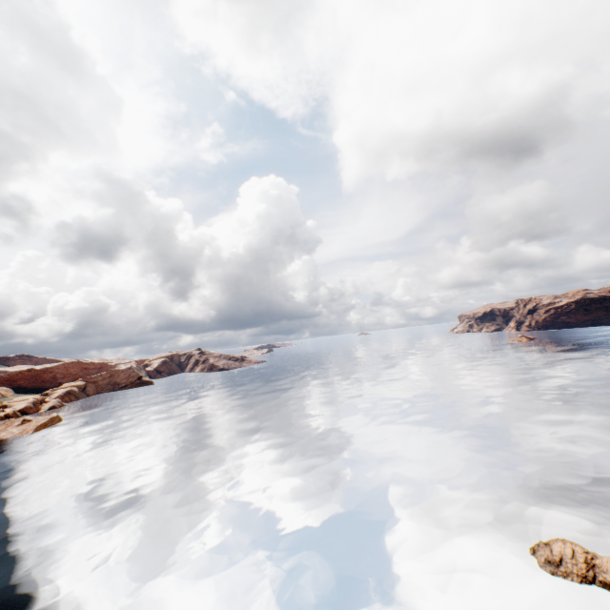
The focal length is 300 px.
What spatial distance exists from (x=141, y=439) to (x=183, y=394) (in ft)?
123

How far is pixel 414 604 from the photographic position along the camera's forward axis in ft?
42.3

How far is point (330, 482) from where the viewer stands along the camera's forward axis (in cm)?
2403

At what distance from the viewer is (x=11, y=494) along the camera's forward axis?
2927 centimetres

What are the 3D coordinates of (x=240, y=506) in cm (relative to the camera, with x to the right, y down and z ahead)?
(-466, 1460, 2209)

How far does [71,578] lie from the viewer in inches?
669

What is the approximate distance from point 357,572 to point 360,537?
2.53m

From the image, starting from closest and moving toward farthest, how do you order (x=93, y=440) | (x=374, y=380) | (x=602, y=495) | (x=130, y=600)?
(x=130, y=600) < (x=602, y=495) < (x=93, y=440) < (x=374, y=380)

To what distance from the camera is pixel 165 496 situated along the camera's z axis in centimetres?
2506

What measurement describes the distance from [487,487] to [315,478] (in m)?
12.5

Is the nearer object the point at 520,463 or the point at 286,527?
the point at 286,527

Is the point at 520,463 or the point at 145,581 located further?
the point at 520,463

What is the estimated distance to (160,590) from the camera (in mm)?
15344

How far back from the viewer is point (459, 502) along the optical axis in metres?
19.5

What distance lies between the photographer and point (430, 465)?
24.8m

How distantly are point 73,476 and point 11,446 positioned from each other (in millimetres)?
26120

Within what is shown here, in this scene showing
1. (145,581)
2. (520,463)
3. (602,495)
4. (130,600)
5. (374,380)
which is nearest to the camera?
(130,600)

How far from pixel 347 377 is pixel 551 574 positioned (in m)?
58.9

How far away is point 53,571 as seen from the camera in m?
17.7

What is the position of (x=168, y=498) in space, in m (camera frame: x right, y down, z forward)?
(-11.08, 15.63, 24.70)

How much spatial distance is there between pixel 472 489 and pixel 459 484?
35.4 inches

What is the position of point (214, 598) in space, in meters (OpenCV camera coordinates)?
(-4.28, 13.92, 14.48)

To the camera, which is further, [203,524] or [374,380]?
[374,380]
